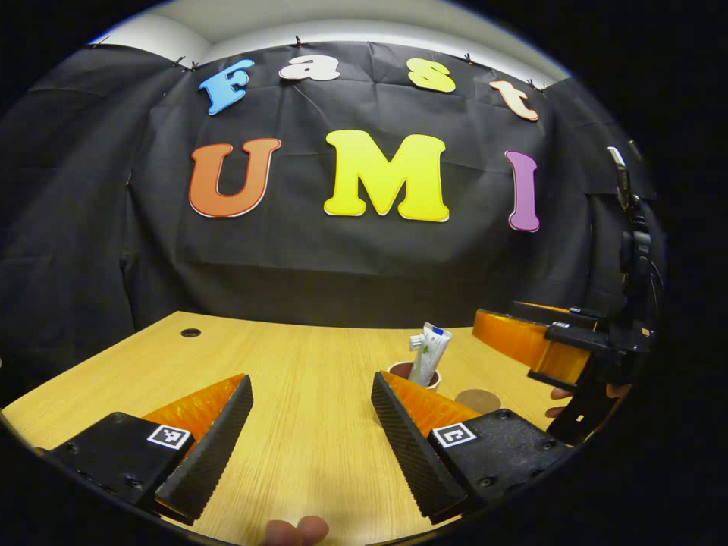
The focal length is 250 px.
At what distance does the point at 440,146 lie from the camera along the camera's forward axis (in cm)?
63.2

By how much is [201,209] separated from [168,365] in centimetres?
48.0

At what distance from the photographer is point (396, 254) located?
2.079ft

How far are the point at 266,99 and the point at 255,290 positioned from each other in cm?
68.6

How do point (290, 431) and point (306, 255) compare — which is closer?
point (290, 431)

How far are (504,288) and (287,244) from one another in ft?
2.16

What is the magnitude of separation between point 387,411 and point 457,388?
0.33 metres

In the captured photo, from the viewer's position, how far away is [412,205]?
0.64m

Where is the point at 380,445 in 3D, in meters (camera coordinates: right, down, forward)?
(0.035, 0.242, 0.231)

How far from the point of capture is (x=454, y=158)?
643mm

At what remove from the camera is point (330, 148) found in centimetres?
58.5

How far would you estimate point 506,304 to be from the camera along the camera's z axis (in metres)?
0.67

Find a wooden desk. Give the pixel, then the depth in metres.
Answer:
[303, 394], 0.320 metres

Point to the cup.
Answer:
(412, 373)

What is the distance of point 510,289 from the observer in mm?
669

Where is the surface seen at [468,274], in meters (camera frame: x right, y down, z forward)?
(0.310, 0.005, 0.671)

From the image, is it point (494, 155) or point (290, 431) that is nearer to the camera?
point (290, 431)

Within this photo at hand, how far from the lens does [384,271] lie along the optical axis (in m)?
0.63
